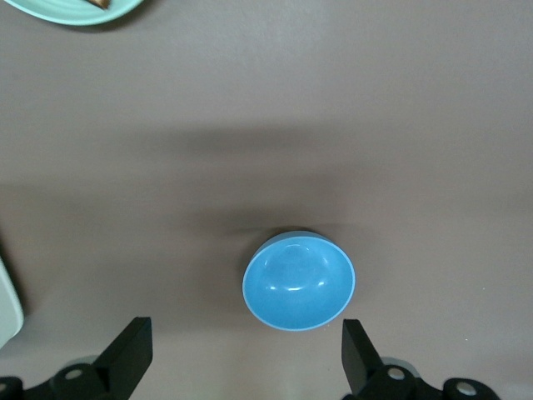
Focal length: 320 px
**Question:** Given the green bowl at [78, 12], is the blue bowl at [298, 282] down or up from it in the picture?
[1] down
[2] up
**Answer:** 1

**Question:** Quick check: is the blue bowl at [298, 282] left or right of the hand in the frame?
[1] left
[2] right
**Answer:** 2

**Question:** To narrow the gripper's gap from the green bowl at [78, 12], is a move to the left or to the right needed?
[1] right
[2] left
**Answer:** 2

